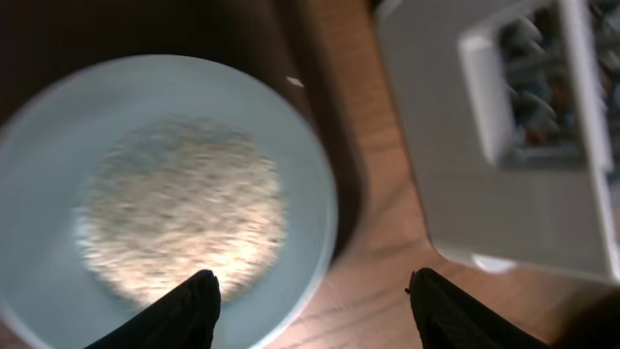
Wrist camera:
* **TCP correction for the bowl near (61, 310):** 9.3 centimetres to the left / 2.5 centimetres down
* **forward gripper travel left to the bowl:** 1.1 centimetres
